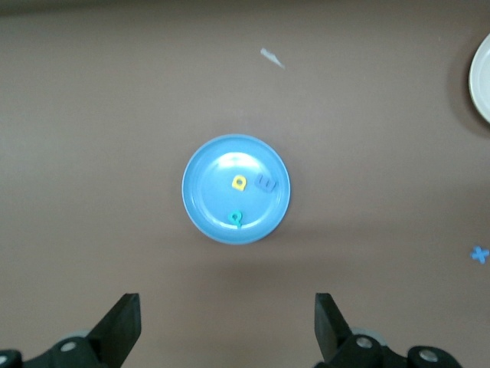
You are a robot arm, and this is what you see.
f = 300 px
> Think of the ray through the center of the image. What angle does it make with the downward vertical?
6 degrees.
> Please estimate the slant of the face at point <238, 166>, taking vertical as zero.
89 degrees.
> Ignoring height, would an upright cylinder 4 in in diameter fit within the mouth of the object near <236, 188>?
Yes.
